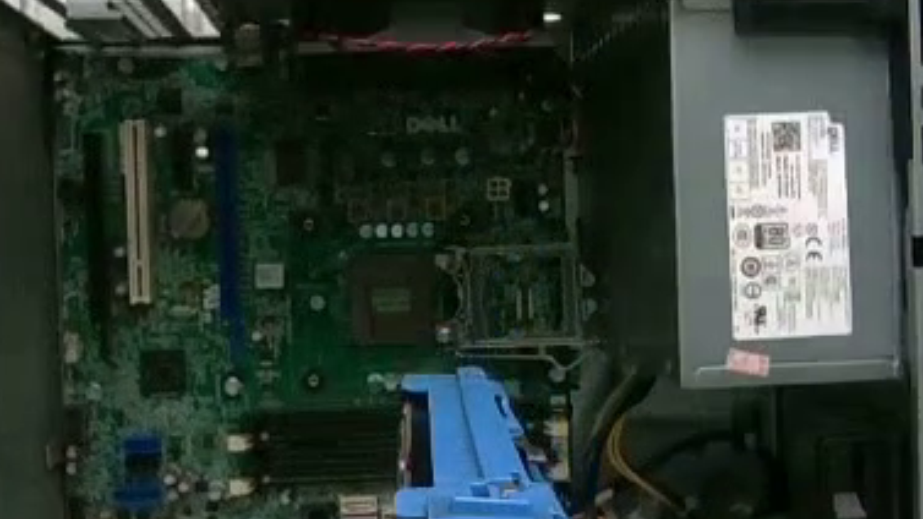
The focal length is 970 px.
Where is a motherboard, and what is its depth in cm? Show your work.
Position in the image: (295, 231)
Edge pixels: (62, 303), (583, 298)
Apparent span = sqrt((583 - 62)^2 + (303 - 298)^2) = 521 px
Actual span ≈ 24.9 cm
Distance from the camera = focal length * actual span / apparent span = 970 * 24.9 / 521 = 46.4 cm
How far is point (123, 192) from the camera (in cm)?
46.2
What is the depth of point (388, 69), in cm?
47.3
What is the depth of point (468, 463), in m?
0.17
